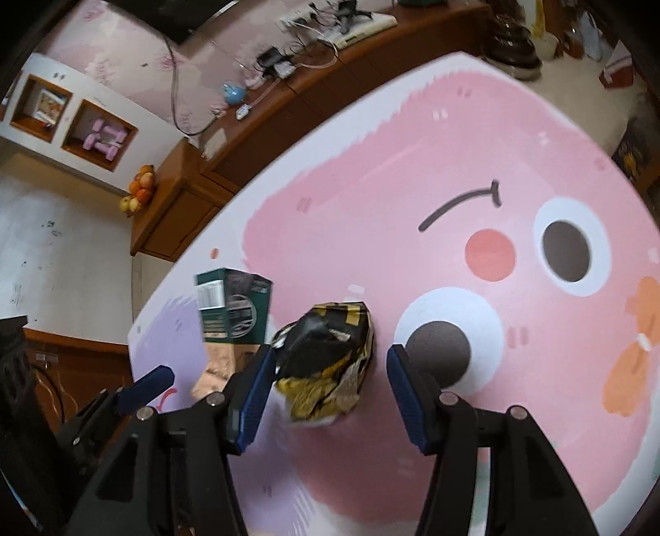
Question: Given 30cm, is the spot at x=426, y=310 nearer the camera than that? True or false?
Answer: True.

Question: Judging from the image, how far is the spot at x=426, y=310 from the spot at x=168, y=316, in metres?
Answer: roughly 0.296m

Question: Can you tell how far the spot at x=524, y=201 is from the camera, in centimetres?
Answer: About 12.4cm from the camera.

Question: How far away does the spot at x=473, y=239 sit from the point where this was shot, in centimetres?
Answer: Close to 13.8cm.

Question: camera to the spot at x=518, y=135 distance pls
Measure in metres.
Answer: It's 0.129m away.

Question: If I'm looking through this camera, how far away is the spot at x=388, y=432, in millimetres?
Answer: 136mm from the camera.

